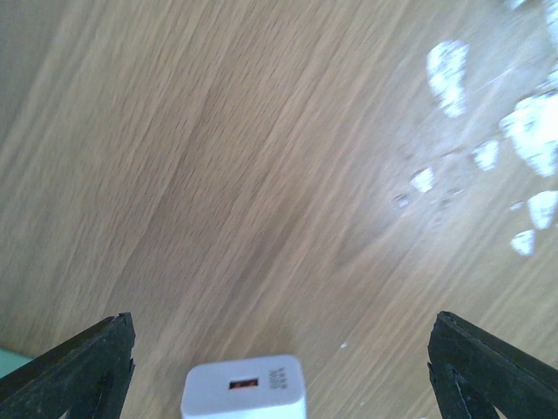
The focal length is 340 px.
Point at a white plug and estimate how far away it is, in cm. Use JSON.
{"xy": [264, 388], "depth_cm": 14.2}
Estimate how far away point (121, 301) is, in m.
0.144
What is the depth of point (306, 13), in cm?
11.7
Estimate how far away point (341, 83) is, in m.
0.125
